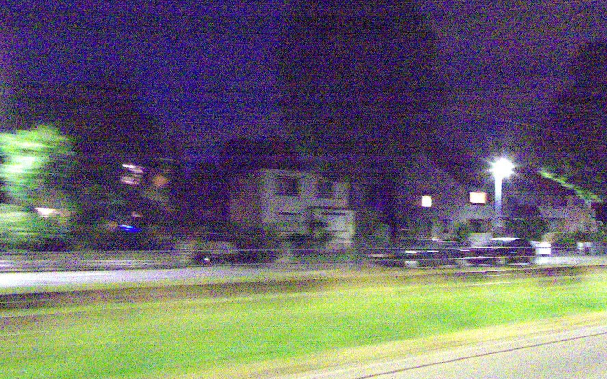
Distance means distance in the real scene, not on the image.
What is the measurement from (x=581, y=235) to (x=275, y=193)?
29454 mm

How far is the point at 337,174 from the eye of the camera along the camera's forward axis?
63.5 ft

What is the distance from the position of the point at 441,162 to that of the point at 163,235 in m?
32.8

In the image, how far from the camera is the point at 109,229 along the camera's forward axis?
20483 mm

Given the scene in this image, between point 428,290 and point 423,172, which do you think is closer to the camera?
point 428,290

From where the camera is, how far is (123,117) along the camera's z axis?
21.6 meters

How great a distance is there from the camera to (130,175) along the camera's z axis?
21.6 m

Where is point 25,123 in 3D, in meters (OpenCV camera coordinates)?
(-12.27, -2.76, 20.36)

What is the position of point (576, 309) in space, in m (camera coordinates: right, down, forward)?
(4.76, 2.00, 7.66)

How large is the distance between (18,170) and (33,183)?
724mm

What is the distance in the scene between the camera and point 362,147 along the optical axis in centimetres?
2029

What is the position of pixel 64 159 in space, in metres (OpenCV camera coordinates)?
(-10.02, -1.21, 19.21)

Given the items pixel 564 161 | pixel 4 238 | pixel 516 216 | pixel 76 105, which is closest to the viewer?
pixel 4 238

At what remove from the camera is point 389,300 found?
640cm

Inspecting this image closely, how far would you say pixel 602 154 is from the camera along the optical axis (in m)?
26.0

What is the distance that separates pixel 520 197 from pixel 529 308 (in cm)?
4516

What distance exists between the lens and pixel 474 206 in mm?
44032

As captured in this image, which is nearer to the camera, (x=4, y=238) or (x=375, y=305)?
(x=375, y=305)

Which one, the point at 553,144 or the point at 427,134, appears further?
the point at 553,144

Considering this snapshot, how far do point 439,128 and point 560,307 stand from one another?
11.2 meters

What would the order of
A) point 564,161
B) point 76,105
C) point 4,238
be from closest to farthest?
point 4,238
point 76,105
point 564,161

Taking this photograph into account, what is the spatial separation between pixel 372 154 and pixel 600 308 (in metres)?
11.3

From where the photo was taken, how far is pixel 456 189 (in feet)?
142
